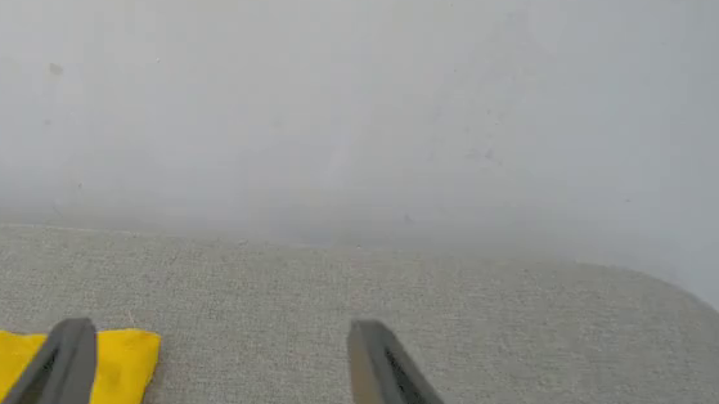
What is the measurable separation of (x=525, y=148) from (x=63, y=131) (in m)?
0.345

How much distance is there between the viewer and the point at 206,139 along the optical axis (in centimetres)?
47.6

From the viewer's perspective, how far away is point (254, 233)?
544 millimetres

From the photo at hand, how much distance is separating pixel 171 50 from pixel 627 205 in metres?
0.367

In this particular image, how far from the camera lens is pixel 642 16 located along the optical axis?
0.431 meters

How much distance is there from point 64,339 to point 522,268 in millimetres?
368

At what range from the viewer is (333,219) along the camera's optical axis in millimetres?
539

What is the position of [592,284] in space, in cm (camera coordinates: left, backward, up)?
(-14.2, -42.9, -5.3)

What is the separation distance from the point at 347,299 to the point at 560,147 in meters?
0.217

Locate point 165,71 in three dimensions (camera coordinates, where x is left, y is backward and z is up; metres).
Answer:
(0.133, -0.431, 0.091)

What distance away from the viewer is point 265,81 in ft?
1.457

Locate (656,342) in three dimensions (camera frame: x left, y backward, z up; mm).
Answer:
(-167, -397, -82)

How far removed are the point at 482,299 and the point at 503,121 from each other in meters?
0.146

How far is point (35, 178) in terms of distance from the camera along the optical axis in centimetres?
48.9

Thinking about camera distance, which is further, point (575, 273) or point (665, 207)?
point (665, 207)

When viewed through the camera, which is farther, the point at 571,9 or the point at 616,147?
the point at 616,147

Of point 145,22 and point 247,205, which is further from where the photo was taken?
point 247,205

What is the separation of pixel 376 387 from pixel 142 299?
0.279 metres

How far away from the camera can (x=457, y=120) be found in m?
0.478

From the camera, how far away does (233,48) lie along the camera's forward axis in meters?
0.425

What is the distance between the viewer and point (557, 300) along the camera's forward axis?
0.407 metres
